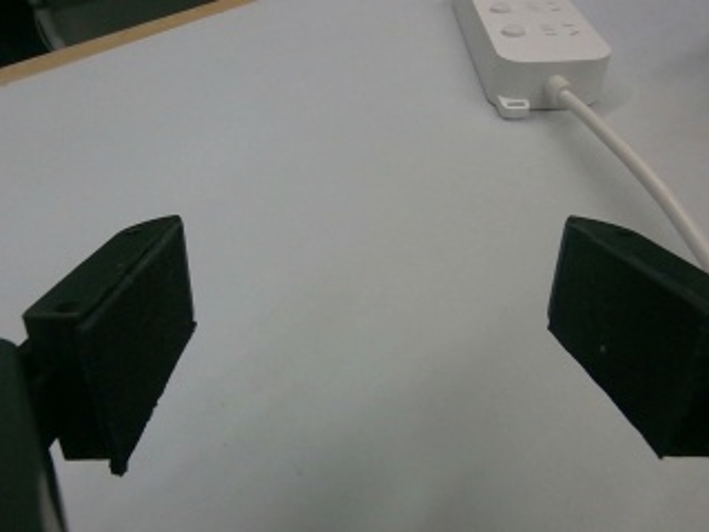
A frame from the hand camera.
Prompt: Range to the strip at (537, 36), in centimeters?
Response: approximately 31.2cm

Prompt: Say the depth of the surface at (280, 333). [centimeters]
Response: approximately 19.7cm

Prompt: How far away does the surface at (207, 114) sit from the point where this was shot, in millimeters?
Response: approximately 331mm

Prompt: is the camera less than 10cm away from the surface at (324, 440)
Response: no

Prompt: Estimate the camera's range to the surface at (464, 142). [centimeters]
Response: approximately 28.9cm

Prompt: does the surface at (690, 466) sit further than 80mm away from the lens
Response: yes

